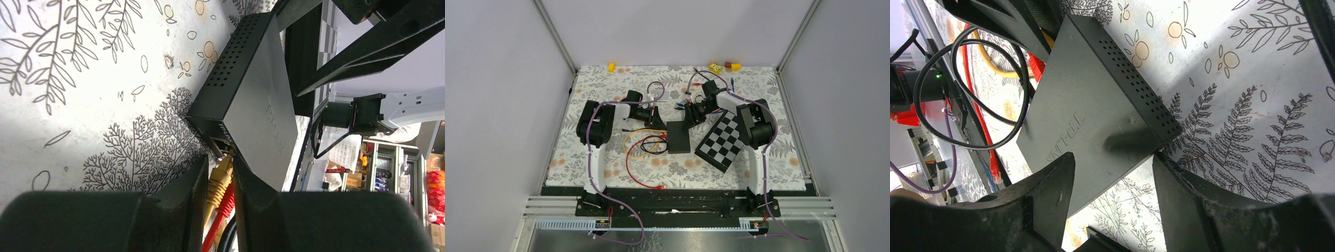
Prompt: What lateral offset separates the black switch at (257, 99) from the gripper's fingertips?
Response: 25 mm right

Prompt: Along the tool's pointing axis, how far past the tip is the black switch at (257, 99)?
Response: 33 mm

